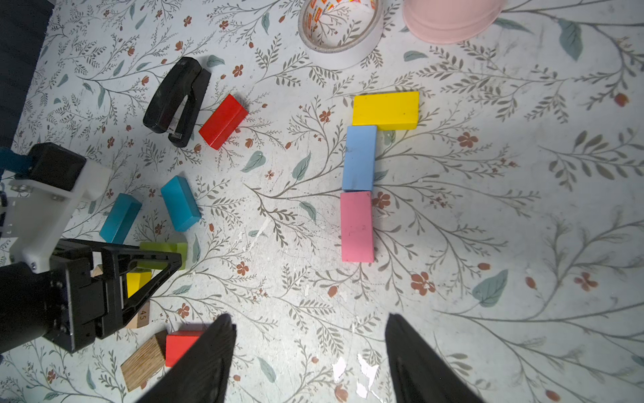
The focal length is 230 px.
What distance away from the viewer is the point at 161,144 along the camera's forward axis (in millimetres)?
319

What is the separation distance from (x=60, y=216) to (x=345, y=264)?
0.238 m

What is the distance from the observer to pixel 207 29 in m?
0.332

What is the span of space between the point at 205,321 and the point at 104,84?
408 millimetres

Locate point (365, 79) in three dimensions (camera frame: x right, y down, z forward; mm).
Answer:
(58, -119, 245)

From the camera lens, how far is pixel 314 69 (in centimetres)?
26.6

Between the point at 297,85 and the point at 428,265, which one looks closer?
the point at 428,265

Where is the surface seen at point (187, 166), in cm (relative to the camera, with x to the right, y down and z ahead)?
(-16.4, -3.8, 29.8)

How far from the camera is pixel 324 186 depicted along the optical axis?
238mm

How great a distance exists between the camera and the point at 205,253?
267 mm

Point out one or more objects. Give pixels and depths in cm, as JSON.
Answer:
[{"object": "light blue block", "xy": [359, 159], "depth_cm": 21.7}, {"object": "pink block", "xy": [358, 226], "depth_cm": 20.7}, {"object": "yellow block", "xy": [384, 109], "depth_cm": 21.8}, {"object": "black stapler", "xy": [176, 99], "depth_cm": 27.7}]

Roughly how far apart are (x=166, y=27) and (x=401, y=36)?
1.188ft

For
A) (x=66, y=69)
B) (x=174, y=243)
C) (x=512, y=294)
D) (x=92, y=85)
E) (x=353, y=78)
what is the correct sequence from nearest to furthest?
1. (x=512, y=294)
2. (x=353, y=78)
3. (x=174, y=243)
4. (x=92, y=85)
5. (x=66, y=69)

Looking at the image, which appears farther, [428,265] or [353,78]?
[353,78]

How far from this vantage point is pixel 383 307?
0.202 m

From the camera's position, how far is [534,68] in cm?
19.9

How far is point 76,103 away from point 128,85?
12.7 centimetres

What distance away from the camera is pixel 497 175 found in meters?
0.194
